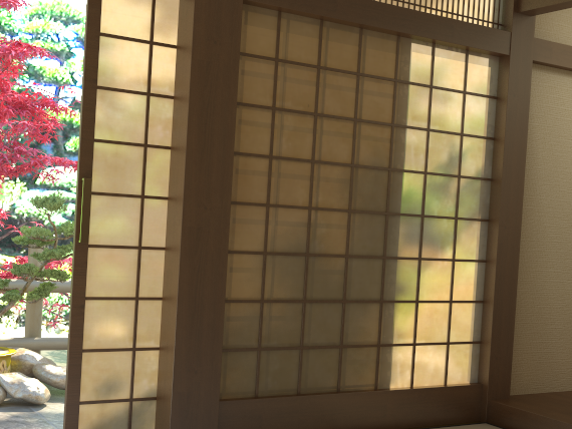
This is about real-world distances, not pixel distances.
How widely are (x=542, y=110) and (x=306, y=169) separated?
69.6 inches

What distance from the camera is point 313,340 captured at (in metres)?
4.79

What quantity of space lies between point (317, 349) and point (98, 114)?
66.0 inches

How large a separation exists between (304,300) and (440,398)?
1.11 metres

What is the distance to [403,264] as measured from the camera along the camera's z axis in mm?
5072

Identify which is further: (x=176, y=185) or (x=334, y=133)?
(x=334, y=133)

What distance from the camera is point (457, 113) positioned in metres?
5.23

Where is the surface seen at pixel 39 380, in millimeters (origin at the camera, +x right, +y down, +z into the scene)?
(-1639, 1110, 6027)

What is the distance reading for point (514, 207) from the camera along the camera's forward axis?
5.36 meters

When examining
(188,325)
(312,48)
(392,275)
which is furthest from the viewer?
(392,275)

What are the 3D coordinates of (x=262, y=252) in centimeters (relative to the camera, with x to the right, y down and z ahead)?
(-12, 19, 461)

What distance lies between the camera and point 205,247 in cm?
435

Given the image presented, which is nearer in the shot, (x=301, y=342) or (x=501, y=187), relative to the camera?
(x=301, y=342)

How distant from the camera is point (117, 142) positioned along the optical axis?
4.33 meters

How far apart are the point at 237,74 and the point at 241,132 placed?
30 cm

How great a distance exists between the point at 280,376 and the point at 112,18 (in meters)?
1.99

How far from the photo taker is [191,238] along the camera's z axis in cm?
432

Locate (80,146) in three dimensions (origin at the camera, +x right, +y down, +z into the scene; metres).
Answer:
(-0.95, -0.31, 4.24)

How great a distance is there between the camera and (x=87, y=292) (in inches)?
169

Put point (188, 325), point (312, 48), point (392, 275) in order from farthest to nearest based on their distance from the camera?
point (392, 275)
point (312, 48)
point (188, 325)

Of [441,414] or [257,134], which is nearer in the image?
[257,134]

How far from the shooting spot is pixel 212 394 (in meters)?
4.40

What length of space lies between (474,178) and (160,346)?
2.14 m
